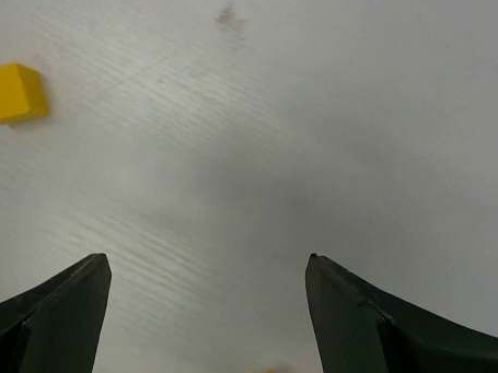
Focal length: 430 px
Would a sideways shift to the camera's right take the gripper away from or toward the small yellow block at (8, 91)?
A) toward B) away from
B)
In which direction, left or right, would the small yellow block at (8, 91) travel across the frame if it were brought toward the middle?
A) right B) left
A)
